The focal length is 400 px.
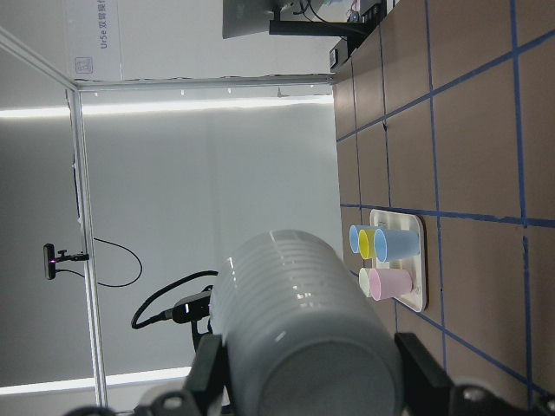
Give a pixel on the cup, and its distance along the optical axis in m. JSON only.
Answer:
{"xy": [304, 321], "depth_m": 0.120}

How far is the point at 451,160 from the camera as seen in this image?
74.9 cm

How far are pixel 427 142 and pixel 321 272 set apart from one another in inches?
30.07

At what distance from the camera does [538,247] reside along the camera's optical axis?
0.547 meters

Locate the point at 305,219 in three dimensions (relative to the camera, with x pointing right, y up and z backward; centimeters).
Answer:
(16.3, -7.2, -249.5)

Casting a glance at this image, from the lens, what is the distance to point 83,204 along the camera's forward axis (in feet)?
4.627

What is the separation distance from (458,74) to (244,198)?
6.015 ft

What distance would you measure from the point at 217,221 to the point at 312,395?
236.3 centimetres

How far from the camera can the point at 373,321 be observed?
129mm

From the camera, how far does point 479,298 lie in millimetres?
694

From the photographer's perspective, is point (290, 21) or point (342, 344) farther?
point (290, 21)

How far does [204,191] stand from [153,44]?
91.6cm

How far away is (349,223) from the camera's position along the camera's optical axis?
1.435 meters

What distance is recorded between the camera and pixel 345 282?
147mm

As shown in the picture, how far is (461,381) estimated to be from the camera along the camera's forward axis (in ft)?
2.517

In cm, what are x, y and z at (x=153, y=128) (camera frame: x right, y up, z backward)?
(-74.1, 47.0, -238.5)

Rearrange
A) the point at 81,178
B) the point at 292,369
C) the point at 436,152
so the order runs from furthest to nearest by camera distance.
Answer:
the point at 81,178 > the point at 436,152 > the point at 292,369

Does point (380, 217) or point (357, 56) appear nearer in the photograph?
point (380, 217)
